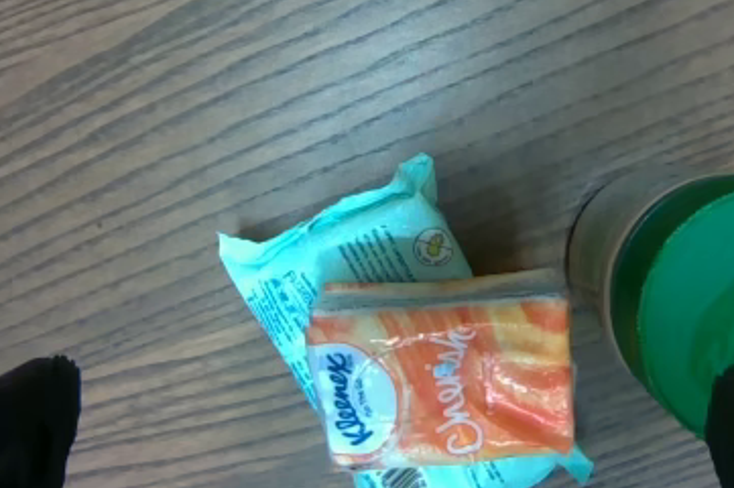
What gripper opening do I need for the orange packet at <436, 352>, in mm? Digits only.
73
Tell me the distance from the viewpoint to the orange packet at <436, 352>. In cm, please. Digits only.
18.7
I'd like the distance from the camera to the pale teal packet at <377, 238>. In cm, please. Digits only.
20.8
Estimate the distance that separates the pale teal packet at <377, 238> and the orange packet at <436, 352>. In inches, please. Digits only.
1.6
